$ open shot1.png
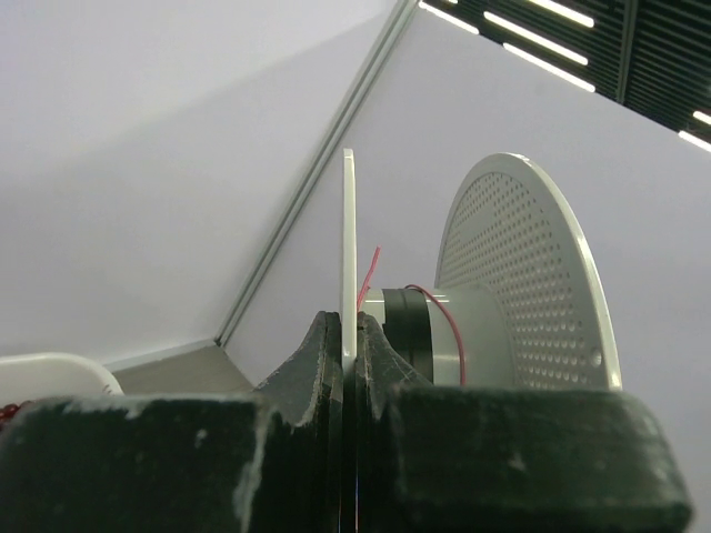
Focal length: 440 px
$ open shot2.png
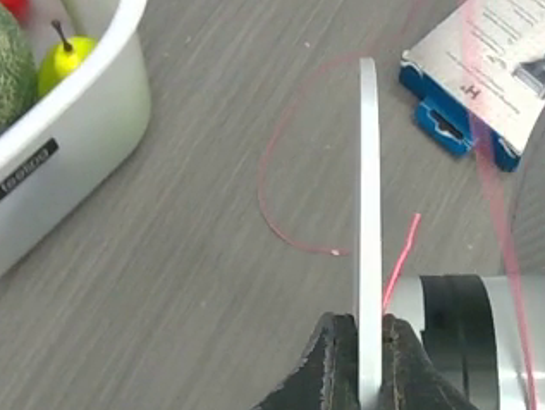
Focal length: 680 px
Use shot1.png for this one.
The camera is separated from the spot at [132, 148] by 65.5 cm.
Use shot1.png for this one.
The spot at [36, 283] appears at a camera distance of 67.1 cm.
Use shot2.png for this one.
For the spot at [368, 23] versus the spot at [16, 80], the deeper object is the spot at [368, 23].
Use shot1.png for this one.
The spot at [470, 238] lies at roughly 20.7 cm from the camera.
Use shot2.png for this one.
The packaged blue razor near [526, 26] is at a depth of 50.3 cm.
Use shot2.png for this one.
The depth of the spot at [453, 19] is 50.7 cm.
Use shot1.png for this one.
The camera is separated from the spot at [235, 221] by 93.6 cm.
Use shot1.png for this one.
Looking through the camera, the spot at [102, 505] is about 2.9 cm away.
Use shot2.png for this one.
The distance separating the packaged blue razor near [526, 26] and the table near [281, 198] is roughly 23.1 cm.
